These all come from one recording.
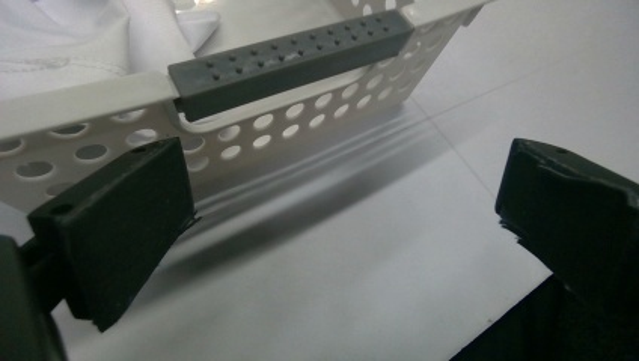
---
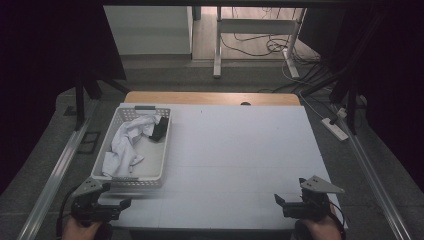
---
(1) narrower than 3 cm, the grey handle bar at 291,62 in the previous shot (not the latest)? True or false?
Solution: true
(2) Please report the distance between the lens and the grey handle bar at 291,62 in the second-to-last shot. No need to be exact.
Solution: The grey handle bar at 291,62 in the second-to-last shot sits about 9 cm away.
